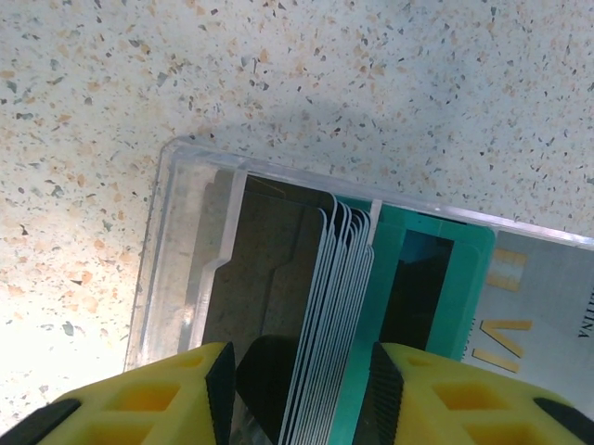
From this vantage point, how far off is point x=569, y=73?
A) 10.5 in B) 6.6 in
B) 6.6 in
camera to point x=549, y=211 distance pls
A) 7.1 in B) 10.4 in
A) 7.1 in
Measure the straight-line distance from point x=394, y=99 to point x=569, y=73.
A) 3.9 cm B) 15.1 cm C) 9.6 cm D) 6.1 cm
C) 9.6 cm
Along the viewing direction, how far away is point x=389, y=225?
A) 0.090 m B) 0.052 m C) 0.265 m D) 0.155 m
A) 0.090 m
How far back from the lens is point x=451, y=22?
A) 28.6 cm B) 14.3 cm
B) 14.3 cm
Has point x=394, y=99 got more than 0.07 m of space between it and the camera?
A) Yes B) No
A) Yes
